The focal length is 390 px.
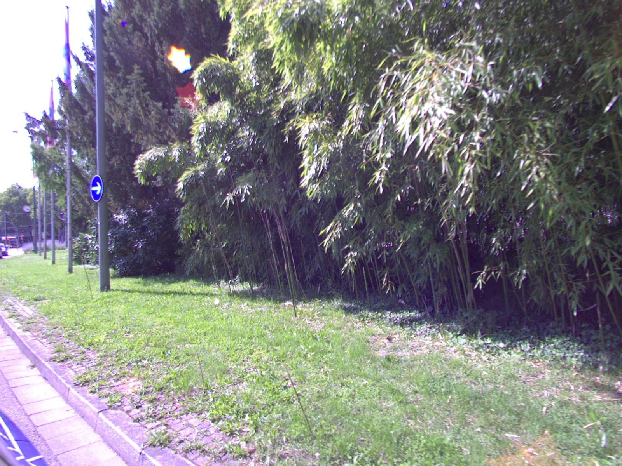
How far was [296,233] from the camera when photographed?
7.79m

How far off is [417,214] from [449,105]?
3416 millimetres

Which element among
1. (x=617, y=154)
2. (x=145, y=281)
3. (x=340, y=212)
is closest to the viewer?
(x=617, y=154)

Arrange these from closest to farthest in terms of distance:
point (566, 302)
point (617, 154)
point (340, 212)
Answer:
point (617, 154)
point (566, 302)
point (340, 212)

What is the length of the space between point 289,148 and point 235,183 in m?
1.91

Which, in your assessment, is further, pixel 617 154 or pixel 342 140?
pixel 342 140

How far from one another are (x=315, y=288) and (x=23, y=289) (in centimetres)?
793

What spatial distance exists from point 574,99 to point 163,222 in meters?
10.9

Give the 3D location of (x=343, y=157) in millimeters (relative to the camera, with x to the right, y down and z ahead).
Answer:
(477, -1068, 5662)

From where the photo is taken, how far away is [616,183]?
4788 mm

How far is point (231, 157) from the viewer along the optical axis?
7391 mm

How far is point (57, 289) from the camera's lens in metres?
10.1

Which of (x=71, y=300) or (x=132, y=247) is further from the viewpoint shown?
(x=132, y=247)

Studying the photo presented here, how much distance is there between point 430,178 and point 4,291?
1163 cm

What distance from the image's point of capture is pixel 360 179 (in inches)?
211

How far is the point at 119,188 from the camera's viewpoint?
38.5 ft

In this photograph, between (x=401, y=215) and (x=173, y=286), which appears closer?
(x=401, y=215)

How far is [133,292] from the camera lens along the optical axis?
8790 millimetres

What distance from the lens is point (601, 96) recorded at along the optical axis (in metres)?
3.29

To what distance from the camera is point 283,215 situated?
705 centimetres

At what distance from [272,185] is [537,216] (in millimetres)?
4291

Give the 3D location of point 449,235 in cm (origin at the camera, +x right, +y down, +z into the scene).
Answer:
(178, 3, 500)

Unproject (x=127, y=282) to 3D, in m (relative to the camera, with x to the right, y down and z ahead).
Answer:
(-5.06, 1.34, 10.71)
